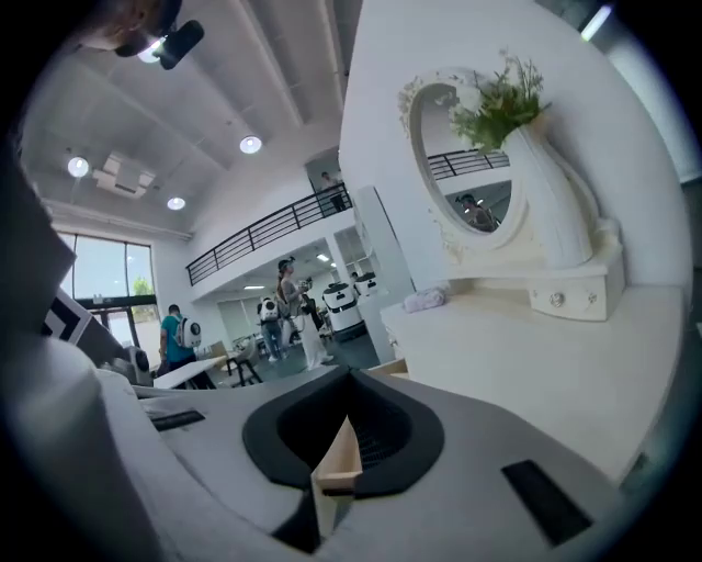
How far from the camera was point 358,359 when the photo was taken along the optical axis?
2.123 m

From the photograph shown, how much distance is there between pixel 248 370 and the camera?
152.5 cm

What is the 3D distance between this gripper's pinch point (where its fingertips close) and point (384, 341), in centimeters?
164.4

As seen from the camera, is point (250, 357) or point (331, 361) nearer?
point (250, 357)

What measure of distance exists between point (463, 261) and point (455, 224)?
0.544ft

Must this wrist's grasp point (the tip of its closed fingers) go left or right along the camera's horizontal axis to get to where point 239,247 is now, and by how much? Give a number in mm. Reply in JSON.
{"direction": "left", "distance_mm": 3176}

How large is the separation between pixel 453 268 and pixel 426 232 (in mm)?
315

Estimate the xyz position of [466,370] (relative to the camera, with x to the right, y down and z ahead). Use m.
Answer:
(0.187, 0.145, 0.214)

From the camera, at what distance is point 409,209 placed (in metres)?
1.041

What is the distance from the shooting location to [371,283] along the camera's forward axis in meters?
3.157

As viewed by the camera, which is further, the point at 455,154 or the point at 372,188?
the point at 372,188

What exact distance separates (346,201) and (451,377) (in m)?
4.508

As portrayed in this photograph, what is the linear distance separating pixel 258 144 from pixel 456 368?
5242mm

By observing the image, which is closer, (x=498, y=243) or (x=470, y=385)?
(x=470, y=385)

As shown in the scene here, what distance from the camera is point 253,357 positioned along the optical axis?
5.115ft

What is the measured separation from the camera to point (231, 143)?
3206mm

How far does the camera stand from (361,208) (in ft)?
5.446

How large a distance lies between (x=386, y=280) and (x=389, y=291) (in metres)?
0.114

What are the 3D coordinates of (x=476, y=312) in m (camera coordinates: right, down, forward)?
(0.353, 0.090, 0.393)

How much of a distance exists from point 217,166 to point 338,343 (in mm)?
6294

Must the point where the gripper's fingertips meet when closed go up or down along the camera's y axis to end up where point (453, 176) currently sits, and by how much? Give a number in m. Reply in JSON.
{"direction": "up", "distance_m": 0.469}

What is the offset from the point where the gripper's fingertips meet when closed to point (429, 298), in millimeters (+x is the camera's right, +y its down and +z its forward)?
(308, 15, 486)

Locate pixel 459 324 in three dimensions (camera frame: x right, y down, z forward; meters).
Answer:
(0.284, 0.115, 0.379)

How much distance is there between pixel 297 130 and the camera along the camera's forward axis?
3786 millimetres

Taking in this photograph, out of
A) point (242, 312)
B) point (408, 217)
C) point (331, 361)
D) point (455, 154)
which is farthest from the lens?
point (242, 312)

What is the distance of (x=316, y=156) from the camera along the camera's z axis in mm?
3932

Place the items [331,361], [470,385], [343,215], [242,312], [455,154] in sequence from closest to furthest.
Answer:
[470,385] → [455,154] → [331,361] → [343,215] → [242,312]
